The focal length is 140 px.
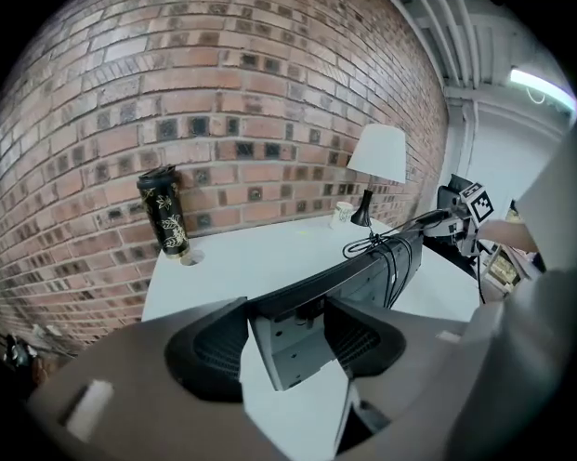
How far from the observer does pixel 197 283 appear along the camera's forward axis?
0.750 ft

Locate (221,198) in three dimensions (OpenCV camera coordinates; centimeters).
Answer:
(-18.1, -8.7, 35.3)

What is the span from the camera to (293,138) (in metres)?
0.37

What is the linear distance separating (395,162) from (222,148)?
1.630ft

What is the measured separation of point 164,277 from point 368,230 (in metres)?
0.62

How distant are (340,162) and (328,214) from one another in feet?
0.71

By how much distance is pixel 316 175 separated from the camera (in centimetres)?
46.7

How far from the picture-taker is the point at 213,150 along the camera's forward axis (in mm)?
288

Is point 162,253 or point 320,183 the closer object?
point 162,253

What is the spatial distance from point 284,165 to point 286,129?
0.10 metres

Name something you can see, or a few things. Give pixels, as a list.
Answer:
- keyboard (370,270)

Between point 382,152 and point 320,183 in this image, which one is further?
point 320,183

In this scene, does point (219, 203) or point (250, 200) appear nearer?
point (219, 203)

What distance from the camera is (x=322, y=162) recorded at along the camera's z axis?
456 millimetres

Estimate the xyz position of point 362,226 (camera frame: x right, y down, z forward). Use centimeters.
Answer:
(28.9, -1.6, 51.1)

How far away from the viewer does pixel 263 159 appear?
0.36 m

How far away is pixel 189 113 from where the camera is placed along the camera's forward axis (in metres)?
0.22

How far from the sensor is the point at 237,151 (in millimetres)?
318
